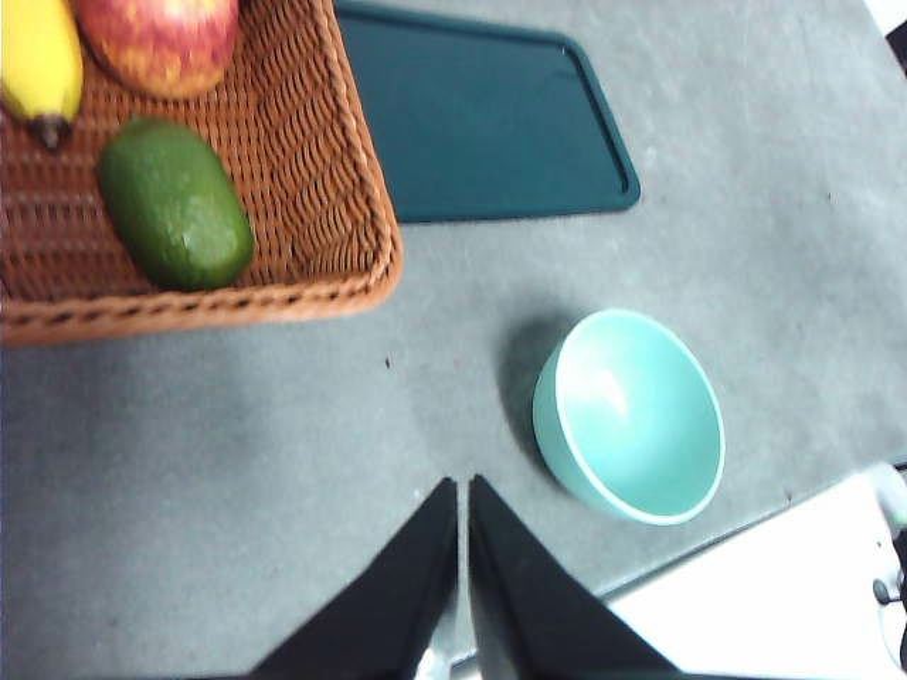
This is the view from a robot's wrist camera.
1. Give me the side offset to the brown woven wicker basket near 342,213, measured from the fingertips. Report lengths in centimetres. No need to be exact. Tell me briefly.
Should be 6 cm left.
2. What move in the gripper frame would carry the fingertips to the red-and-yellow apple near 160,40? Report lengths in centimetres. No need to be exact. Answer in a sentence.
Move 14 cm left, 10 cm up and 21 cm forward.
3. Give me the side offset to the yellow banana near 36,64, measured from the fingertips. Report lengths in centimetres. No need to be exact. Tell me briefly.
Should be 18 cm left.
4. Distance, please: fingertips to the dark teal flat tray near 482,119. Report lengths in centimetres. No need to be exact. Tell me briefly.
About 38 cm straight-line.
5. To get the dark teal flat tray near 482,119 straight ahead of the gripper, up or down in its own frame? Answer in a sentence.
In the gripper frame, the vertical direction toward the dark teal flat tray near 482,119 is up.
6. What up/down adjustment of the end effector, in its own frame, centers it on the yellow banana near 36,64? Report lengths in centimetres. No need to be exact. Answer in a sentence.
In the gripper's own frame, the vertical correction needed to align with the yellow banana near 36,64 is 9 cm up.
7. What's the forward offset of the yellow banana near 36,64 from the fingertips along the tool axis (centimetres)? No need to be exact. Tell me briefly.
18 cm ahead.
